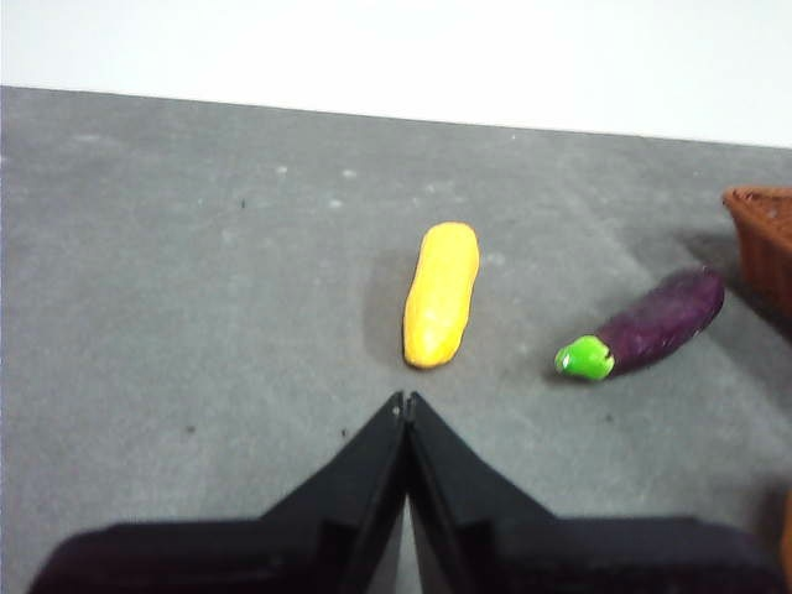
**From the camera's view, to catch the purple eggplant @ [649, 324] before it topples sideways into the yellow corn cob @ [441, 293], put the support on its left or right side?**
Left

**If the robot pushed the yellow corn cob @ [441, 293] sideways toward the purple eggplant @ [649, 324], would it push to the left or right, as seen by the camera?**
Right

